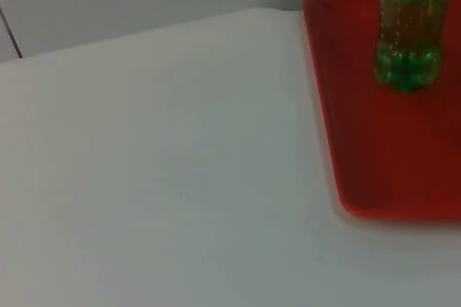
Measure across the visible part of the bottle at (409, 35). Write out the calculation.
Real span ~ 5.5 cm
Edges: (379, 33), (441, 38)
Span in the image = sqrt((441 - 379)**2 + (38 - 33)**2) = 62 px
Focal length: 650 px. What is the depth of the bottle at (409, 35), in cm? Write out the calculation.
Depth = focal length * real span / span in the image = 650 * 5.5 / 62 = 57.7 cm
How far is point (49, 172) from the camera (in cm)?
58.7
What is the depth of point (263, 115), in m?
0.620
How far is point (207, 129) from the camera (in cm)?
61.3
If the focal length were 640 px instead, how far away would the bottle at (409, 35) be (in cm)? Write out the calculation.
Depth = focal length * real span / span in the image = 640 * 5.5 / 62 = 56.8 cm
